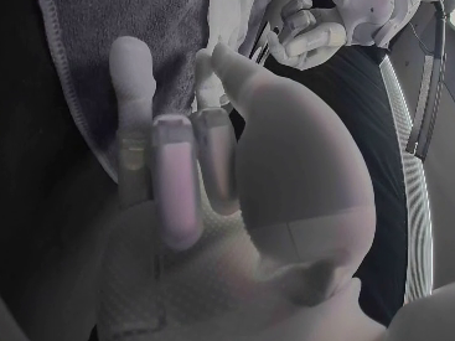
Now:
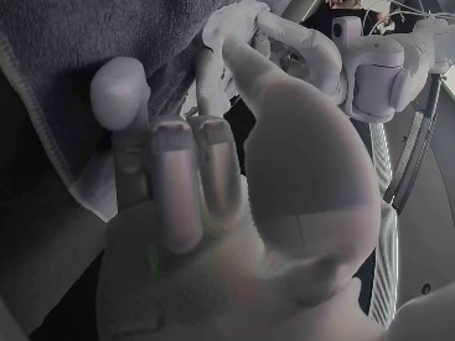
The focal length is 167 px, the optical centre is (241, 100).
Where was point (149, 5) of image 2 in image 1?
out of view
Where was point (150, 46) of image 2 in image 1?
[158, 24]
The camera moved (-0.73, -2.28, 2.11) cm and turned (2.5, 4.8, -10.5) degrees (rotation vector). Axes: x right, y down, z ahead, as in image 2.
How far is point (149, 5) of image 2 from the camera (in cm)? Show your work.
In image 1: out of view, so can't triangulate
Depth by eye: about 6.0 cm
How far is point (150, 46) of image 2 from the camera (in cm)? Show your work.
In image 1: (158, 24)
Lens distortion: too large to triangulate
Depth by eye: about 7.2 cm
